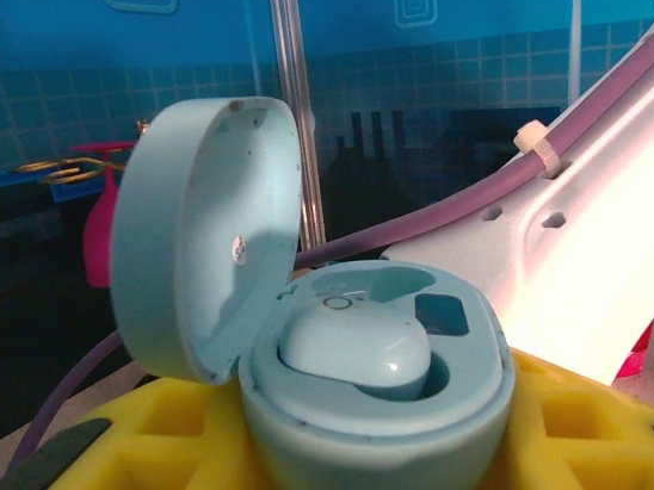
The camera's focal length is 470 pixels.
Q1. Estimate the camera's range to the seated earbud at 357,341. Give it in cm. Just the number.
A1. 5.8

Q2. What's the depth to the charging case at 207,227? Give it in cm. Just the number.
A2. 7.1

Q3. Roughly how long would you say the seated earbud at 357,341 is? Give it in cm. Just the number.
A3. 2.0

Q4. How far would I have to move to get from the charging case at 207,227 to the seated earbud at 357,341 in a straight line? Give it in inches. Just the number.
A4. 1.2

